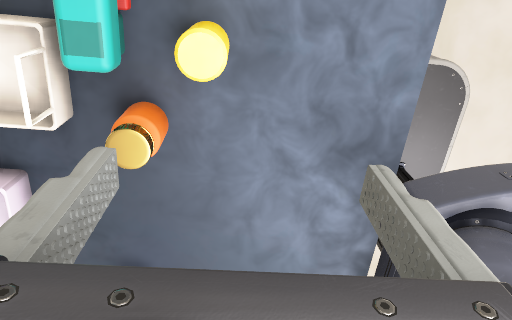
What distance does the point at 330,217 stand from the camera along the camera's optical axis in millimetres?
554

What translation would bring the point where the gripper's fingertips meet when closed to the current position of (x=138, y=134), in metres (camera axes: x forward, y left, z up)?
(0.224, 0.121, 0.035)

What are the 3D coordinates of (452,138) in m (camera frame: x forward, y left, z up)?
(1.169, -0.637, 0.070)

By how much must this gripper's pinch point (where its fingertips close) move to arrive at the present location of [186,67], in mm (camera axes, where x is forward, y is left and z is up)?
(203, 65, 101)

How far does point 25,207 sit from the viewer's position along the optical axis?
0.363 ft

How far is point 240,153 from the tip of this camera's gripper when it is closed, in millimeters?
338

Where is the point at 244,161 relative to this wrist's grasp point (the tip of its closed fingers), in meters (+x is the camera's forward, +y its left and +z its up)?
(0.343, 0.011, 0.005)

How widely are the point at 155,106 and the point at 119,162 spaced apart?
0.094m

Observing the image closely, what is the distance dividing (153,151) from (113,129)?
5.1 centimetres

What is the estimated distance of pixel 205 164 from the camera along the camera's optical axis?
50.6 centimetres

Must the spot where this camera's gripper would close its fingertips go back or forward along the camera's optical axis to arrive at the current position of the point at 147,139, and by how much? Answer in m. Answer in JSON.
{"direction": "forward", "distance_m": 0.231}

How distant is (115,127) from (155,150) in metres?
0.051

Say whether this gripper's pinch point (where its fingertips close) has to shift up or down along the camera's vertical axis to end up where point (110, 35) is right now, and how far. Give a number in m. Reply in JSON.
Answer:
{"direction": "up", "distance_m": 0.135}

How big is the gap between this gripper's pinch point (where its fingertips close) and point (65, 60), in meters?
0.303

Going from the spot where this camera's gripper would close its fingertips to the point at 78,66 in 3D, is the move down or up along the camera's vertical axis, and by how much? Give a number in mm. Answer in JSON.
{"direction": "up", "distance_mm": 104}

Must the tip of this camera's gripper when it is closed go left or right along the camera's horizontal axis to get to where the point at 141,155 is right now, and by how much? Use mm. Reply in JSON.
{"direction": "left", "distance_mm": 121}

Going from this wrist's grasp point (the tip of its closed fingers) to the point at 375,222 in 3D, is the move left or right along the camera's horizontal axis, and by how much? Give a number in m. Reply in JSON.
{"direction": "right", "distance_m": 0.055}

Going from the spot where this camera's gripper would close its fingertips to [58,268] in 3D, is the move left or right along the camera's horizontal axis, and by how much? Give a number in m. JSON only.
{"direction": "left", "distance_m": 0.034}

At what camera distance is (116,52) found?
1.269 feet

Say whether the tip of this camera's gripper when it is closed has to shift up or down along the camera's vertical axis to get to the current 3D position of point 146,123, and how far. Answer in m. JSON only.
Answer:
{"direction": "up", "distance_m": 0.049}
